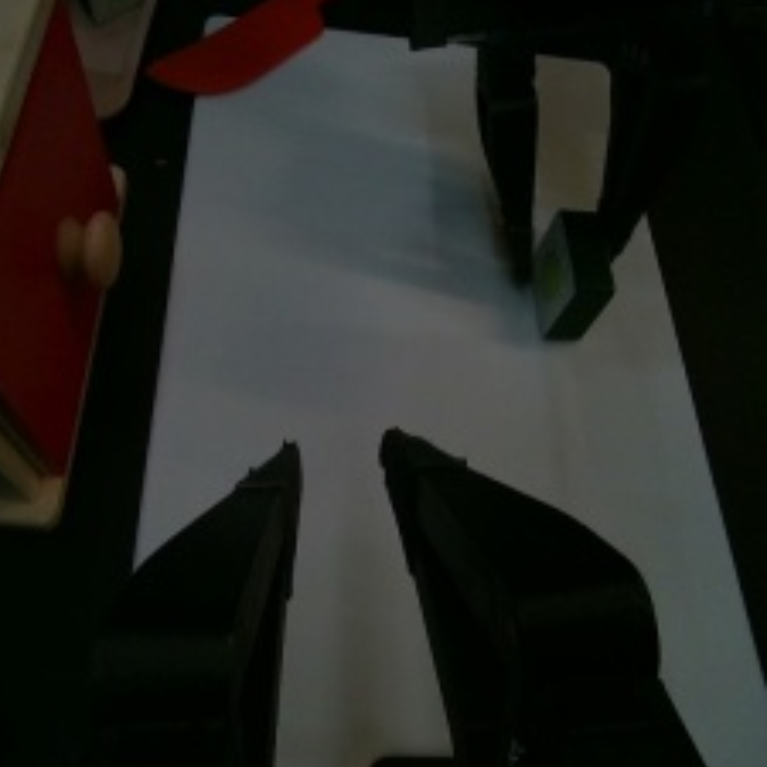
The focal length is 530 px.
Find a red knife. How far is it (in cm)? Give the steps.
Pixel: (271, 35)
Opposite edges: (268, 1), (298, 51)
Size in the image = √((298 − 268)² + (51 − 1)²) = 58 px
Real size ≈ 3.7 cm
Depth = focal length × real size / size in the image = 530 × 3.7 / 58 = 33.8 cm
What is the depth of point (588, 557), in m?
0.077
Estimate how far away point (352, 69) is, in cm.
33.9
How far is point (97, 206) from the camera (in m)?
0.243
